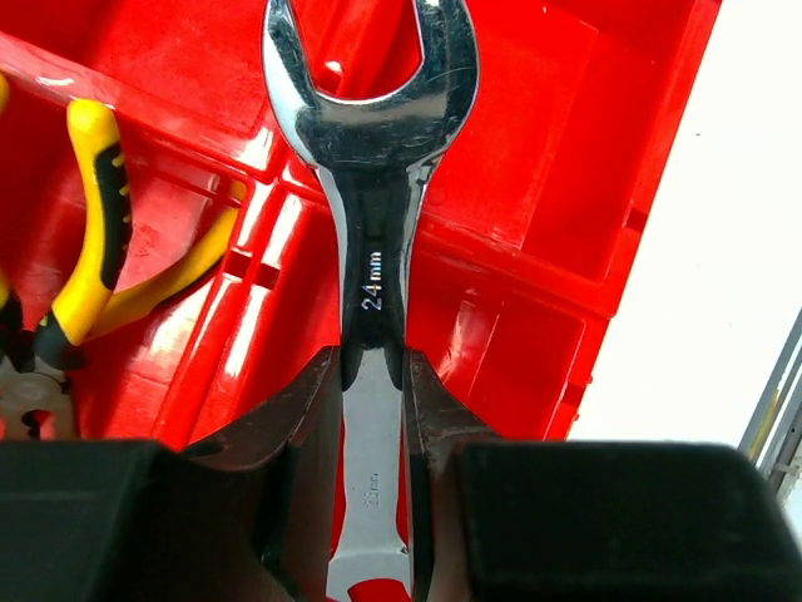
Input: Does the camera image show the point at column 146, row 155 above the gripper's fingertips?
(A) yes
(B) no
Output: (A)
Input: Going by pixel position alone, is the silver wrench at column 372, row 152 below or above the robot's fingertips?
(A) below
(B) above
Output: (B)
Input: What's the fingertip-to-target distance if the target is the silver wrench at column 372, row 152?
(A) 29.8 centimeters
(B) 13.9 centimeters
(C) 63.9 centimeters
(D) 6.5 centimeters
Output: (D)
